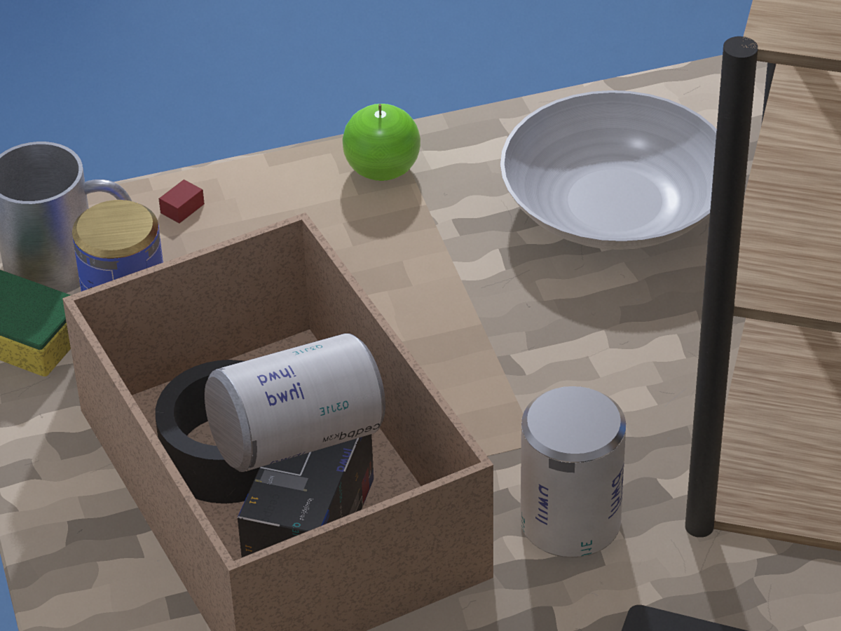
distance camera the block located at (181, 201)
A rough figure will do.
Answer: 2.1 m.
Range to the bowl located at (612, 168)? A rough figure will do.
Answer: 2.1 m.
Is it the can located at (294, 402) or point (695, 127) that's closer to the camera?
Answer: The can located at (294, 402).
